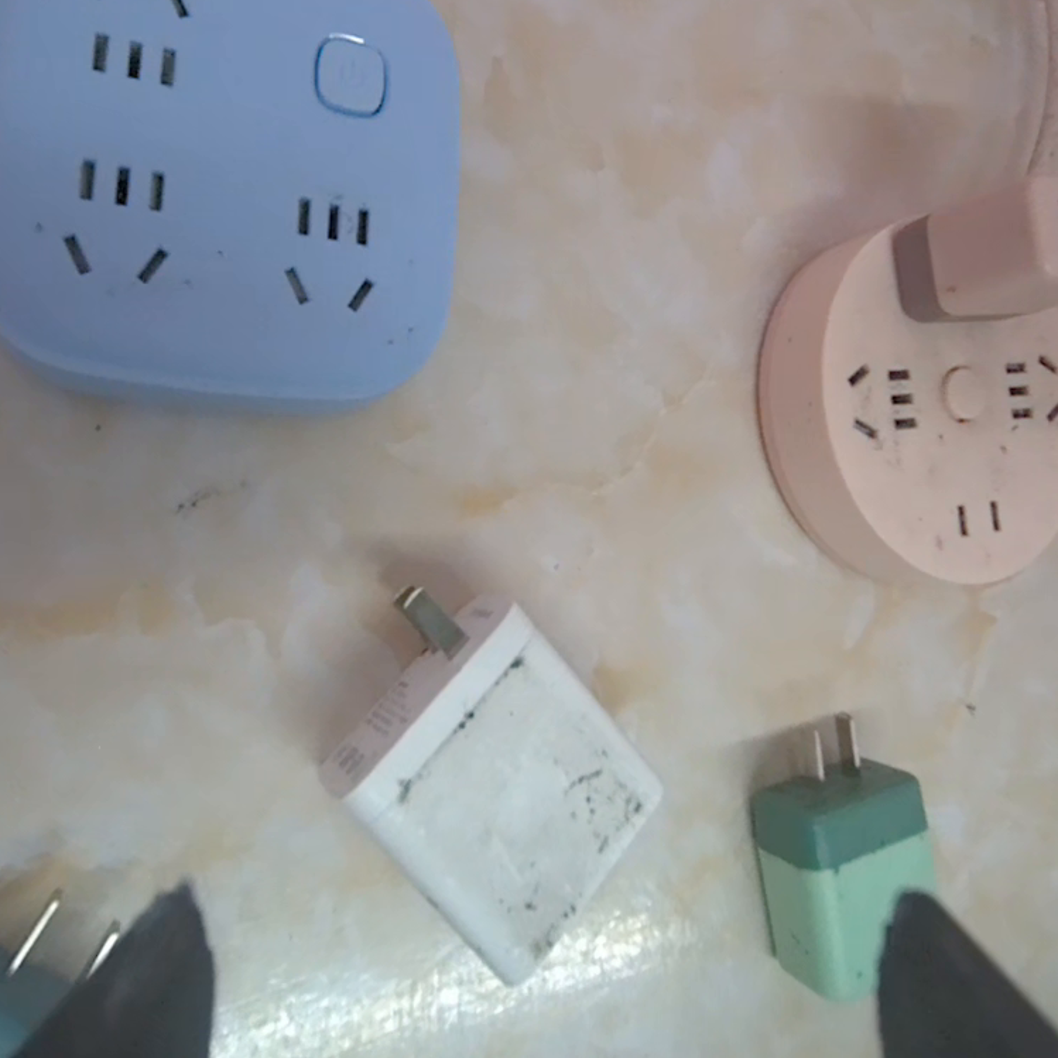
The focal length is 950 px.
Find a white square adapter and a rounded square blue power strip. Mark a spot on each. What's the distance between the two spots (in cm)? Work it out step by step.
White square adapter: at (492, 776), depth ≈ 20.1 cm
Rounded square blue power strip: at (209, 157), depth ≈ 19.5 cm
Offset across the image ≈ 13.4 cm
Depth offset = 20.1 − 19.5 = 0.6 cm
Straight-line distance = √(offset across the image² + depth offset²) = √(13.4² + 0.6²) = 13.4 cm
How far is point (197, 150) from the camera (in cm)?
19.4
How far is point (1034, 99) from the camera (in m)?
0.340
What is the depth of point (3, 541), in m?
0.199
